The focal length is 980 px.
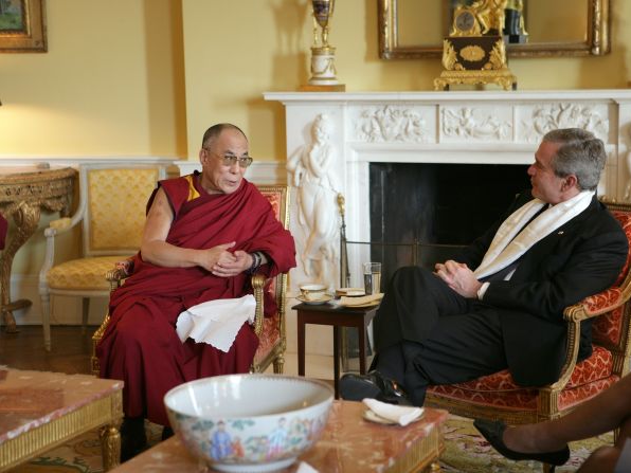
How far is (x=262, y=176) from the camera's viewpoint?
5599mm

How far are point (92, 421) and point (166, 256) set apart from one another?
117 centimetres

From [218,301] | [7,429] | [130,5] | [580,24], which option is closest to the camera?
[7,429]

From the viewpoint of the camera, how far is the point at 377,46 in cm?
529

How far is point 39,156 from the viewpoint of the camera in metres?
6.22

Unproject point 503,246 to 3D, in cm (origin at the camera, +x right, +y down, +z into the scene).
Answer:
(72, 4, 373)

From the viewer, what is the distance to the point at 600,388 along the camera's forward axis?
3444mm

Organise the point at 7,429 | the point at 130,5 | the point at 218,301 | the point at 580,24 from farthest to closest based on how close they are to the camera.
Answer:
the point at 130,5 > the point at 580,24 > the point at 218,301 > the point at 7,429

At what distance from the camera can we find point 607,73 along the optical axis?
488 centimetres

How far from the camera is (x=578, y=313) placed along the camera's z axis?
3.26 meters

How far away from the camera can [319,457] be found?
2303 millimetres

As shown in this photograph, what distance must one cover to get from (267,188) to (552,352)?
5.47ft

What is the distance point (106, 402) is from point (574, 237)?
68.1 inches

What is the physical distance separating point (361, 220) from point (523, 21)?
4.45 feet

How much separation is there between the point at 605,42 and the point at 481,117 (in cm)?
70

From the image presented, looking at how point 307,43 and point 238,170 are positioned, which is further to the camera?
point 307,43

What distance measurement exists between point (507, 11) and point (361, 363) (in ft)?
6.75

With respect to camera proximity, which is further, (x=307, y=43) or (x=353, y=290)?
(x=307, y=43)

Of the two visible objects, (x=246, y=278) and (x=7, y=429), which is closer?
(x=7, y=429)

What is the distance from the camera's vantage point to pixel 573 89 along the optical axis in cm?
493

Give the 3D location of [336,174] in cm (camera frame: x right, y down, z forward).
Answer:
(11, -34, 530)

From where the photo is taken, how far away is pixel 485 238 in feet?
13.0

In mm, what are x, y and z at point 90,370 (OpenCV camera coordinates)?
(-1178, 704, 5127)
